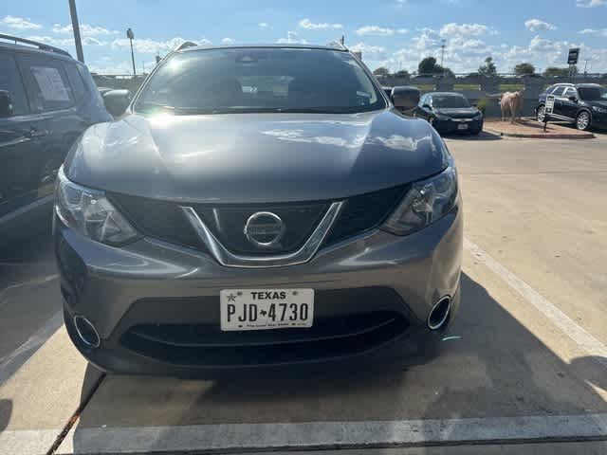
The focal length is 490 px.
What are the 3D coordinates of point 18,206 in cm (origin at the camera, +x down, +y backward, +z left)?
(-17, -392, 227)

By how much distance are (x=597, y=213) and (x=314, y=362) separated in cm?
462

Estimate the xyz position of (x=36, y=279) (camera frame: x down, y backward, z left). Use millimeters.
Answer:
(366, -3480, 1890)

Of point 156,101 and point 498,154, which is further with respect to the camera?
point 498,154

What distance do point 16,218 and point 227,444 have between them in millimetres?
3889

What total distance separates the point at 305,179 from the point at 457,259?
0.73 m

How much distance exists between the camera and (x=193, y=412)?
6.68ft

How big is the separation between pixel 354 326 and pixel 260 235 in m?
0.51

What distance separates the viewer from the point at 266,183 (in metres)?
1.75

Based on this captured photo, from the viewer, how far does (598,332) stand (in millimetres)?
2701

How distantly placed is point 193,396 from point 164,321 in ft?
1.77

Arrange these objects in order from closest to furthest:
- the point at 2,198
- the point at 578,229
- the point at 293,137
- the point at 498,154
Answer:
1. the point at 293,137
2. the point at 2,198
3. the point at 578,229
4. the point at 498,154

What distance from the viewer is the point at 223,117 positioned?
2494mm

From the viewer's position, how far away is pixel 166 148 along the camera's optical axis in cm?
200

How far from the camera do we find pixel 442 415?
2.01 metres

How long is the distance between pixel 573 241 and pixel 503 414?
279 centimetres

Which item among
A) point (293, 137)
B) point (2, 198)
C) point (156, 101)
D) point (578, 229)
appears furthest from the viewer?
point (578, 229)

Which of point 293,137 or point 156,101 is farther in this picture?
point 156,101

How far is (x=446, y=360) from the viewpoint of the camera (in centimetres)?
241

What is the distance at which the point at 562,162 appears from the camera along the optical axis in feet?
30.3

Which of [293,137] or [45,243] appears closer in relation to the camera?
[293,137]

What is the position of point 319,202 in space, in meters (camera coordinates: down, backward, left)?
(-0.09, -1.75, -0.06)

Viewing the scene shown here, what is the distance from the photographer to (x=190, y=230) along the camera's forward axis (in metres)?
1.74
